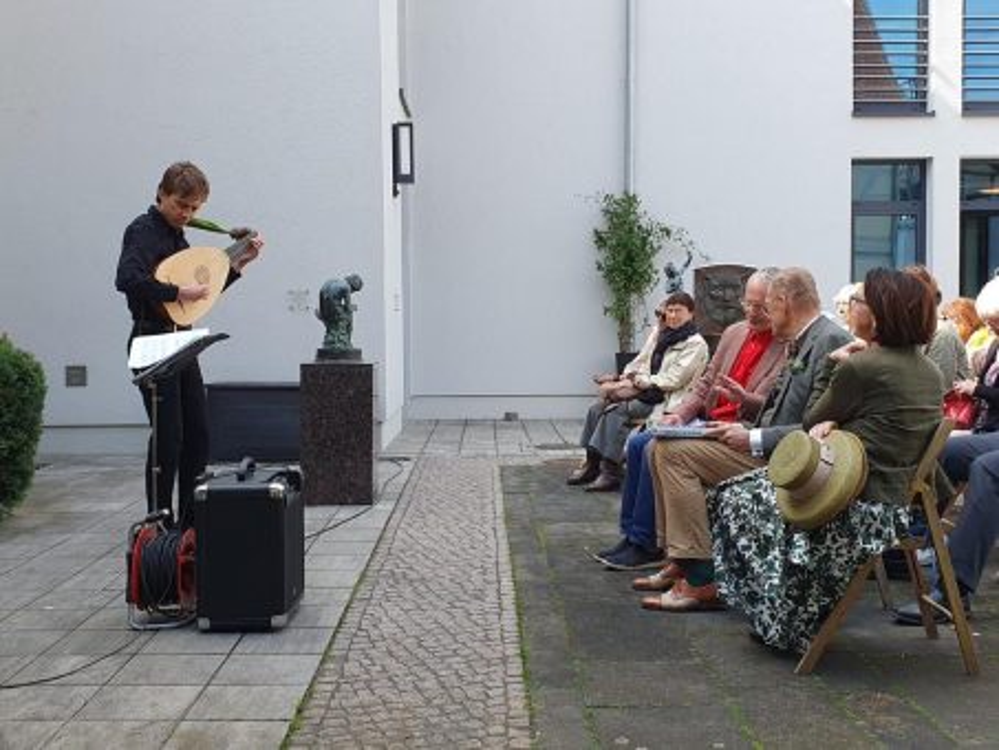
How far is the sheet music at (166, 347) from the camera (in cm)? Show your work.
Edge pixels: (130, 345), (209, 333)
Actual span: about 32.7 cm
Apparent span = sqrt((209 - 130)^2 + (345 - 333)^2) = 80 px
Focal length: about 1140 px
Depth = focal length * actual span / apparent span = 1140 * 32.7 / 80 = 466.0 cm
